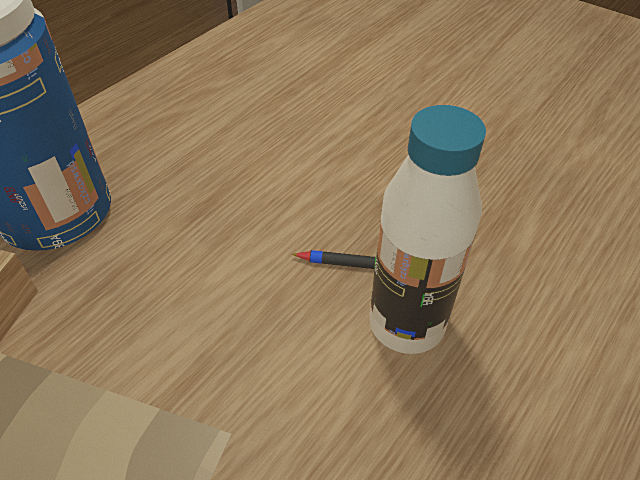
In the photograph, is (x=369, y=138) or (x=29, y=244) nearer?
(x=29, y=244)

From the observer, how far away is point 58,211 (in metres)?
0.35

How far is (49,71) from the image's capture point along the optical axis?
12.01 inches

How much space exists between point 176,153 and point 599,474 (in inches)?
13.49

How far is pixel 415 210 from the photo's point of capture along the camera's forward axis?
0.25 meters

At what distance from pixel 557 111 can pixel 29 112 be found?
1.279ft

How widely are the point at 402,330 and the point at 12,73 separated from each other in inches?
9.33

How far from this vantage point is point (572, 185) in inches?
16.39

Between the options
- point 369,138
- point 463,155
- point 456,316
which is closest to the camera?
point 463,155

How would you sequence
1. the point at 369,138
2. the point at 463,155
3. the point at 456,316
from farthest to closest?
1. the point at 369,138
2. the point at 456,316
3. the point at 463,155

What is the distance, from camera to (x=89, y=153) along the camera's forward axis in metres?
0.36

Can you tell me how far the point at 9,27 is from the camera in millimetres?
277

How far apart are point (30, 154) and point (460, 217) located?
0.763 ft

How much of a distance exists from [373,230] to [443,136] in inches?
6.37

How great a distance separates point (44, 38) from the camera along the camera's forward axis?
0.30 meters

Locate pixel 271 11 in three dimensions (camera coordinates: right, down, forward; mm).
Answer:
(-49, -231, 583)

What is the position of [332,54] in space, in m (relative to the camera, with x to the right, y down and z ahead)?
(0.012, -0.171, 0.530)

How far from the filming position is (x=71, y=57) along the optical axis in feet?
7.17

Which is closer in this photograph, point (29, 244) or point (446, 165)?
point (446, 165)

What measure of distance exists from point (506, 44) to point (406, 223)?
366 mm

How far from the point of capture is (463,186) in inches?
9.49

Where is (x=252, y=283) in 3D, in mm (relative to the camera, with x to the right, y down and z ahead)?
(-42, 27, 358)

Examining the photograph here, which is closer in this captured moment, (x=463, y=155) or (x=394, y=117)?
(x=463, y=155)
